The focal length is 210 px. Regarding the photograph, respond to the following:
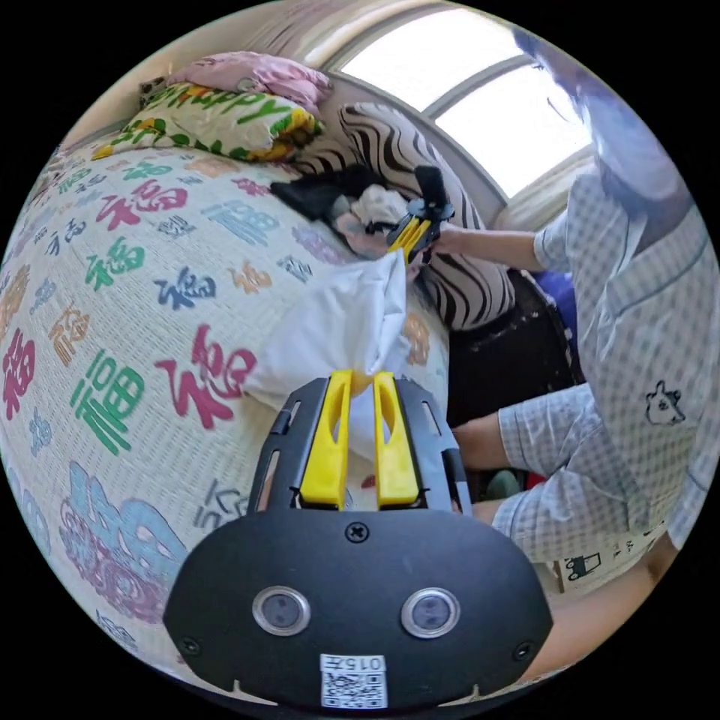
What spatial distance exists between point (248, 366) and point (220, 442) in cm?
8.6

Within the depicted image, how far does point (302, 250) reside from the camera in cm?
35.8

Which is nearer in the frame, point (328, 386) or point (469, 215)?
point (328, 386)

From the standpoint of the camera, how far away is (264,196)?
36.9cm

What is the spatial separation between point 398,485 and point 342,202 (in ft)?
2.036

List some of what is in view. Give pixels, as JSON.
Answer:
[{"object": "white t-shirt", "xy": [341, 330]}, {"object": "bed cover", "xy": [135, 300]}]

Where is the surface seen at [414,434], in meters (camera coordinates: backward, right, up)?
(-0.080, 0.020, -0.027)

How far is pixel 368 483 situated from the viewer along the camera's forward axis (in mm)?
242

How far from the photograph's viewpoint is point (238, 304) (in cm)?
23.2

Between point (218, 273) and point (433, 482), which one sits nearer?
point (433, 482)

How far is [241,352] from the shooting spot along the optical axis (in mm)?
213

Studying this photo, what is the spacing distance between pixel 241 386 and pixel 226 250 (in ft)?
0.715

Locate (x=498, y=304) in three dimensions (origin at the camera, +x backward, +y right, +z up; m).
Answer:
(-0.543, 0.404, 0.189)

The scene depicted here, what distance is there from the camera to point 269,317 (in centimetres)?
25.5

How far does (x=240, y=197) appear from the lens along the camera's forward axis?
0.318m

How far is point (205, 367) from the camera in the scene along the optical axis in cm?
18.2

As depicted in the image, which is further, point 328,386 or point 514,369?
point 514,369

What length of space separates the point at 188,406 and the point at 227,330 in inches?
3.82
